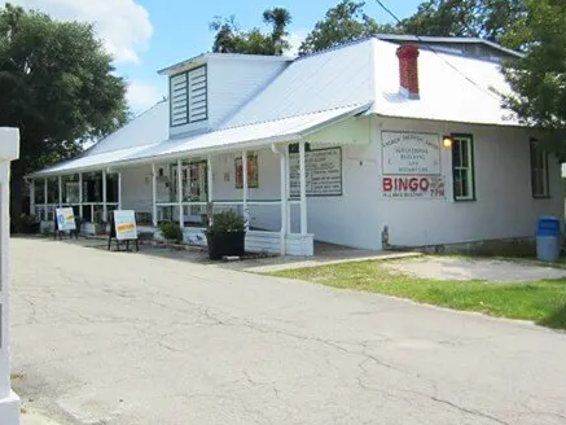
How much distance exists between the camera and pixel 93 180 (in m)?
32.7

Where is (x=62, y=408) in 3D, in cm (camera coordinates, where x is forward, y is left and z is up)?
(534, 160, -142)

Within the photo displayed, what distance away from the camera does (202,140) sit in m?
21.4

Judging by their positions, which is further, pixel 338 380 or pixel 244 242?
pixel 244 242

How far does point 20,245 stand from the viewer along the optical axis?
72.4 feet

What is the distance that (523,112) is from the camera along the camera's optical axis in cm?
1731

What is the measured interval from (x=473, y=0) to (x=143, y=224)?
87.6ft

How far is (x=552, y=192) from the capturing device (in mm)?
21390

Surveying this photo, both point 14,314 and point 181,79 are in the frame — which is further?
point 181,79

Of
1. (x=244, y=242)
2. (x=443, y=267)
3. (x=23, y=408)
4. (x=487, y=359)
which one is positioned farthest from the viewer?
(x=244, y=242)

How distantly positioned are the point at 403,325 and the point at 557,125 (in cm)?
998

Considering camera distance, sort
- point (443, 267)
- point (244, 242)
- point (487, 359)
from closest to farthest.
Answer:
point (487, 359)
point (443, 267)
point (244, 242)

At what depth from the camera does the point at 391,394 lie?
566 cm

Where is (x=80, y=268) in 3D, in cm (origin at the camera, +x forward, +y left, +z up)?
(1456, 403, -112)

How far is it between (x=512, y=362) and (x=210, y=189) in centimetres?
1281

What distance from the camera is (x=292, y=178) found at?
64.2ft

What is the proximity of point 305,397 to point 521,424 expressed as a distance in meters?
1.53

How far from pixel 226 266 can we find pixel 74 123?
78.6 feet

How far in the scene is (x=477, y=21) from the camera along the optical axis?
141ft

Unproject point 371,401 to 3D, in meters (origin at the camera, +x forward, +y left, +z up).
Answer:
(5.48, -0.64, -1.37)

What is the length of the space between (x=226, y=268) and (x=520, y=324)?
6.97 m

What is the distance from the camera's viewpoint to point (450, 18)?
43242 millimetres

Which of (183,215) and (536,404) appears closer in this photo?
(536,404)
